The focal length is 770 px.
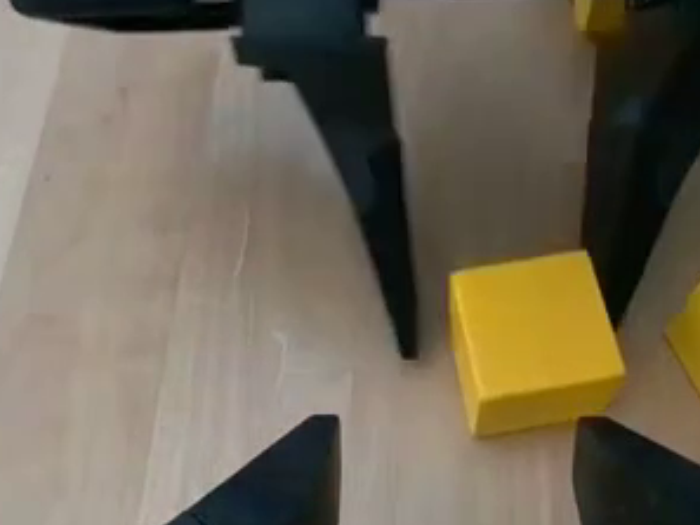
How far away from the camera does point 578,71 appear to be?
220 millimetres

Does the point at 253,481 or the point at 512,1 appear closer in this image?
the point at 253,481

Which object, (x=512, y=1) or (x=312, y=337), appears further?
(x=512, y=1)

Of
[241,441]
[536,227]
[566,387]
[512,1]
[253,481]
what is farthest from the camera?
[512,1]

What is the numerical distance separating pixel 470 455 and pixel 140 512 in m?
0.076

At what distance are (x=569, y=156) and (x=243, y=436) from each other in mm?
113

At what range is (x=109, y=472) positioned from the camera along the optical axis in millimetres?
175

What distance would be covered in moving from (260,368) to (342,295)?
2.7 centimetres

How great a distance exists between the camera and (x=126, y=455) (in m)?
0.176

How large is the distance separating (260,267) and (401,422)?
55mm

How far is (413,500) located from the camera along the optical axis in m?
0.167

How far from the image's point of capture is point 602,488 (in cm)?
9.0

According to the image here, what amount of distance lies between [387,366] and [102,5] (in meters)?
0.097

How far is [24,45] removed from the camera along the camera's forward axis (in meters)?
0.238

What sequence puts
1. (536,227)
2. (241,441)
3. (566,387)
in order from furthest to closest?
(536,227) → (241,441) → (566,387)

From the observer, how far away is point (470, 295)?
16.0cm

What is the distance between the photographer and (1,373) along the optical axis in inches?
7.42

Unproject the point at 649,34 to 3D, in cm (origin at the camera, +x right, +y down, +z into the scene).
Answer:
(6.3, -4.8, 16.1)

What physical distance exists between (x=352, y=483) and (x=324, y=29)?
0.316ft

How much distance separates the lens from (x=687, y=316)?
16.7 centimetres

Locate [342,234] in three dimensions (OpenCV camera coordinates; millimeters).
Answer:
(-2, -7, 201)

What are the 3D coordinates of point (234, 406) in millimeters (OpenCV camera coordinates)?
(-27, 34, 180)

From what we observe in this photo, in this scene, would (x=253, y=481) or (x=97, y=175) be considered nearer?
(x=253, y=481)
